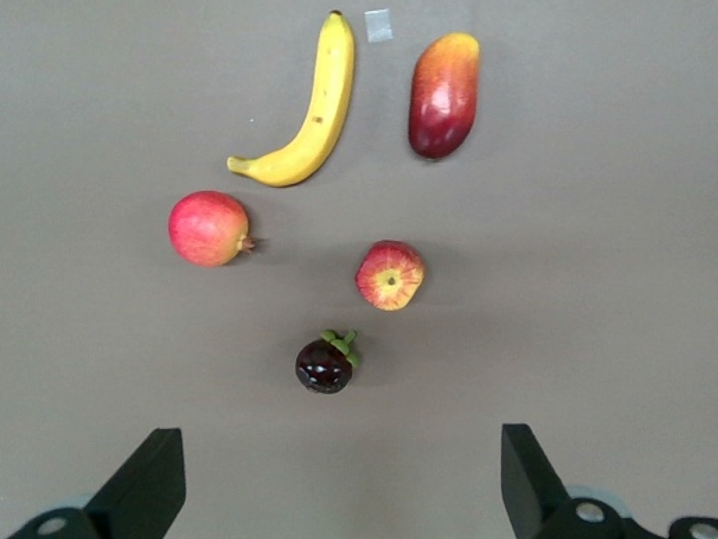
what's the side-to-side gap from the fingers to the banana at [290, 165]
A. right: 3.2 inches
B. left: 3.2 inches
B
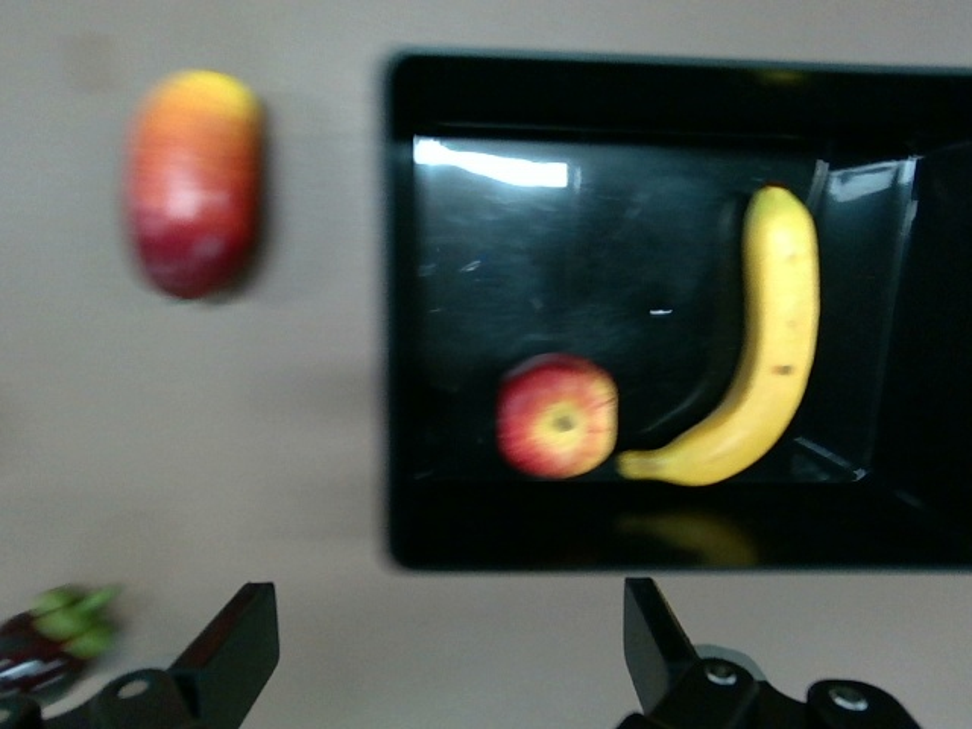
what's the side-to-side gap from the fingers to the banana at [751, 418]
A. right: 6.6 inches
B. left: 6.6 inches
A
